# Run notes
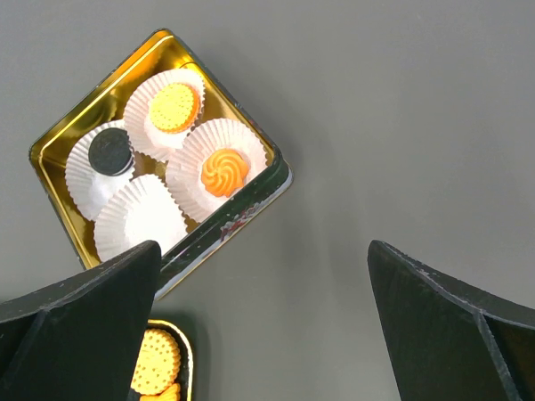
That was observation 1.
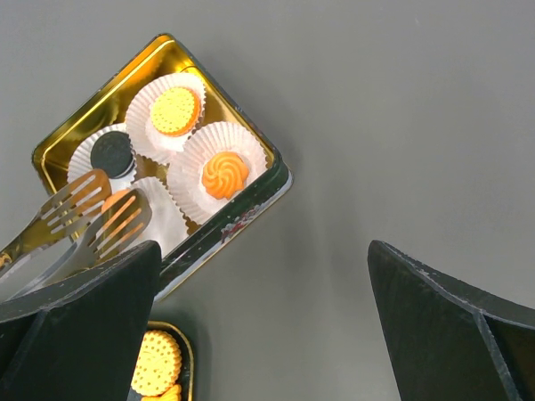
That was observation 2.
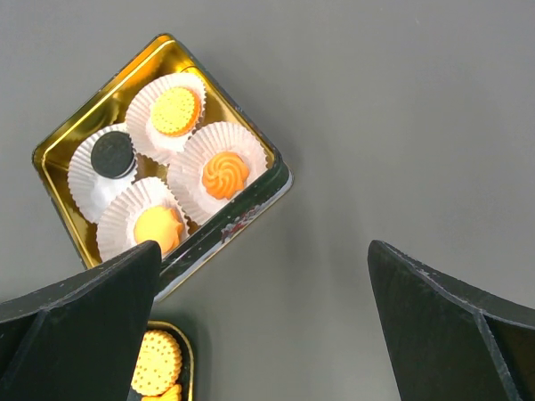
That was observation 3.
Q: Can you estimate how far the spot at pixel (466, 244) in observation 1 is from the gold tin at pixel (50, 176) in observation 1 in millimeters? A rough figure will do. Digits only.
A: 347
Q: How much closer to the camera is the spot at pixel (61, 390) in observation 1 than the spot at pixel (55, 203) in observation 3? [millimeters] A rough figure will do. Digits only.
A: 216
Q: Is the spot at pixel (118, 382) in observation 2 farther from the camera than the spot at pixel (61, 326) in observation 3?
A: Yes.
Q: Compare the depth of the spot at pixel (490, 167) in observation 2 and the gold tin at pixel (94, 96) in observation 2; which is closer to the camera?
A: spot at pixel (490, 167) in observation 2
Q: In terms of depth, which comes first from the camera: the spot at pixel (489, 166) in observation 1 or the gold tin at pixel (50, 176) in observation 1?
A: spot at pixel (489, 166) in observation 1
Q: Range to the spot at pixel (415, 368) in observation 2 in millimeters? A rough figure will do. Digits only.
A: 102
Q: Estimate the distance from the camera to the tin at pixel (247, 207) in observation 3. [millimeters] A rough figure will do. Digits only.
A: 269
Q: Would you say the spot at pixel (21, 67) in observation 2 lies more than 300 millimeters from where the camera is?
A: Yes.
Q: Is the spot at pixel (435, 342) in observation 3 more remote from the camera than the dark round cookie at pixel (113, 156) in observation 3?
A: No.
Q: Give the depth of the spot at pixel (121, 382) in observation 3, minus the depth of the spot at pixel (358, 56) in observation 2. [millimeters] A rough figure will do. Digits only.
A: -196
